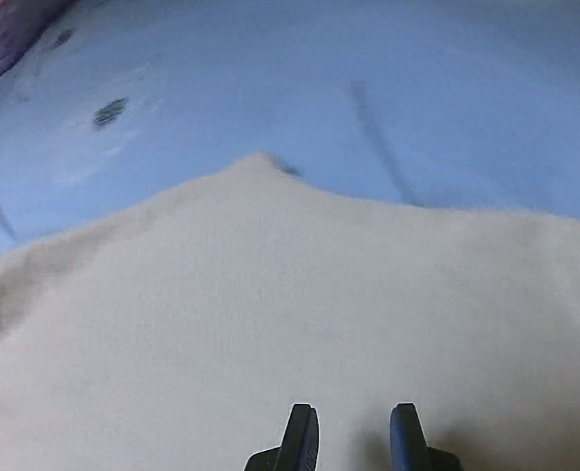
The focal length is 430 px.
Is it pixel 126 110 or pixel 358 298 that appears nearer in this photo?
pixel 358 298

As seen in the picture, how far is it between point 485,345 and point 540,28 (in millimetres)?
252

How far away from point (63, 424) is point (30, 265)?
13.1 centimetres

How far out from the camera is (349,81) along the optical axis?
0.899ft

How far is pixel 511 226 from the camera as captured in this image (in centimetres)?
18.2

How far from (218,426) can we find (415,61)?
253 mm

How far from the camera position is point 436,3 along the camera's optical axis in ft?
0.978

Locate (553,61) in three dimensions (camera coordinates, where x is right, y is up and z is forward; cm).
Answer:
(17.3, 13.0, 23.5)

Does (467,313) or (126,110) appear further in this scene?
(126,110)

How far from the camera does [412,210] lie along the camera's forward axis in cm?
19.9

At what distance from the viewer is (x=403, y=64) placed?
0.877 feet

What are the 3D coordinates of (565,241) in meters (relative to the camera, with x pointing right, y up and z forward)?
(0.128, 0.001, 0.170)

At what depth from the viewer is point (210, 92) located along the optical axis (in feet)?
1.035

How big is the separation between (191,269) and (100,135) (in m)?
0.200

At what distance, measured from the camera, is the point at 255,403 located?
0.567ft

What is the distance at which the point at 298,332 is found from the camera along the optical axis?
184 millimetres

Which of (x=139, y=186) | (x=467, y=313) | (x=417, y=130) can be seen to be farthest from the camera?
(x=139, y=186)

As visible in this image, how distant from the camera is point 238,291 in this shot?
0.205 meters

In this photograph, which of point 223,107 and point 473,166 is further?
point 223,107

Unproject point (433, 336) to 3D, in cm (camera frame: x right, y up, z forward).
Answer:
(6.0, -4.2, 16.7)

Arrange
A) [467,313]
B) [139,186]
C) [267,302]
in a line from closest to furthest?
1. [467,313]
2. [267,302]
3. [139,186]

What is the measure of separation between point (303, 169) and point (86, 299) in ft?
0.501

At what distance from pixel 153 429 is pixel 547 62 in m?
0.325
